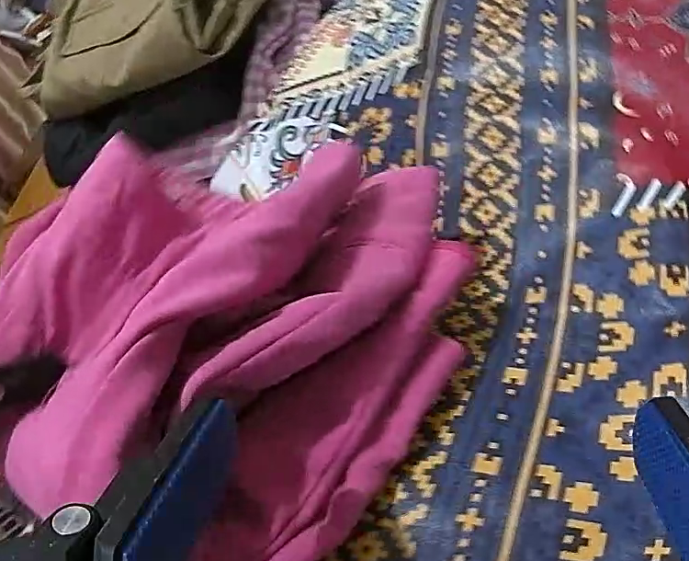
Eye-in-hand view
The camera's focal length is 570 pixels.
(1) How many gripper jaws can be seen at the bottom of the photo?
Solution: There are two gripper jaws.
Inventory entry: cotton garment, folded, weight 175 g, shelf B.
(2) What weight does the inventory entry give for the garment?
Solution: The entry gives a weight of 175 g.
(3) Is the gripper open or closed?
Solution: It is open.
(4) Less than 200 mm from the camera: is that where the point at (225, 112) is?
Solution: No.
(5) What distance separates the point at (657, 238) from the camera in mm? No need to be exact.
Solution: 178 mm.
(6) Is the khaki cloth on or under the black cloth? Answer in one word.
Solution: On
